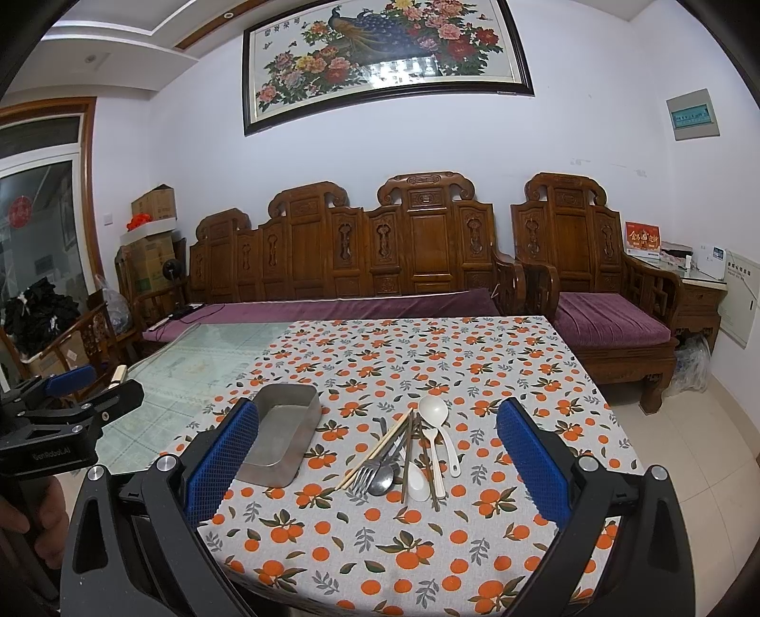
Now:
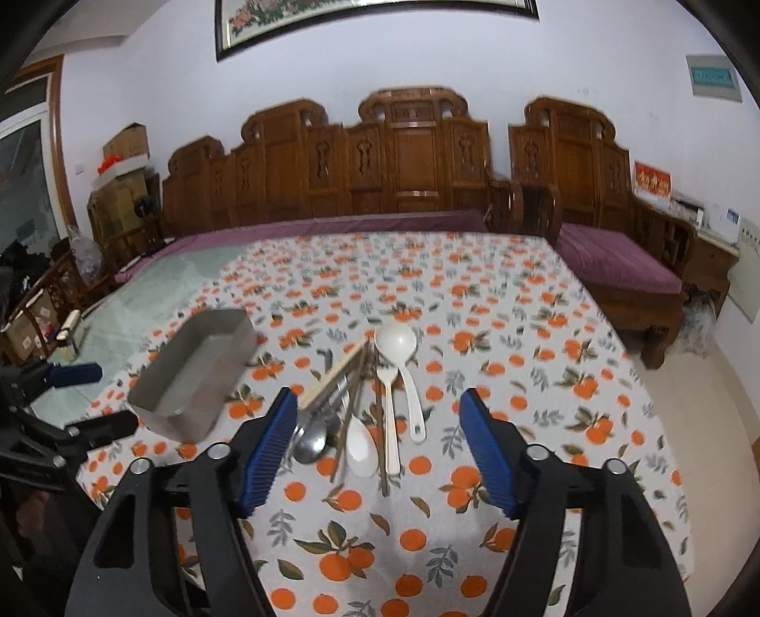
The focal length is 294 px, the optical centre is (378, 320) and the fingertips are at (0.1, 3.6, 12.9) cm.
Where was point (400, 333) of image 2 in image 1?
[435, 405]
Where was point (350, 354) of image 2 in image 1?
[400, 421]
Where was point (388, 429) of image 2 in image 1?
[435, 469]
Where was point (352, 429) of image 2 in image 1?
[410, 471]
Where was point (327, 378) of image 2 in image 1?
[385, 438]
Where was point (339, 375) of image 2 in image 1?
[394, 435]
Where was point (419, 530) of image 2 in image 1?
[462, 531]
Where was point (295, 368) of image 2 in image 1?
[358, 431]
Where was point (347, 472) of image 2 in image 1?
[409, 499]
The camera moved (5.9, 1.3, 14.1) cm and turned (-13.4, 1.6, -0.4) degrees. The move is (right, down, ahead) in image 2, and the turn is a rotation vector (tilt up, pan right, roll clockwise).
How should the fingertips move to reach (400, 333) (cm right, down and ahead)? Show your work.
Match in image 1: (435, 405)
Lens distortion: too large to triangulate
Depth ≈ 38.2 cm
Right of the camera = (x - centre x) × depth / focal length = (400 - 378) × 38.2 / 294 = 2.9 cm
Down from the camera = (y - centre y) × depth / focal length = (333 - 320) × 38.2 / 294 = 1.7 cm
From the fingertips = (right, down, depth) - fingertips = (2.9, 1.7, 38.2) - (0.1, 3.6, 12.9) = (2.8, -1.9, 25.3) cm
Between the fingers? no
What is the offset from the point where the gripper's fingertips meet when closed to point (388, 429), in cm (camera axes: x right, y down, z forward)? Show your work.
Match in image 1: (435, 469)
Lens distortion: too large to triangulate
Depth ≈ 27.9 cm
Right of the camera ≈ 1.0 cm
Down from the camera ≈ 10.9 cm
From the fingertips = (right, down, depth) - fingertips = (1.0, 10.9, 27.9) - (0.1, 3.6, 12.9) = (0.9, 7.3, 15.0) cm
Between the fingers? no
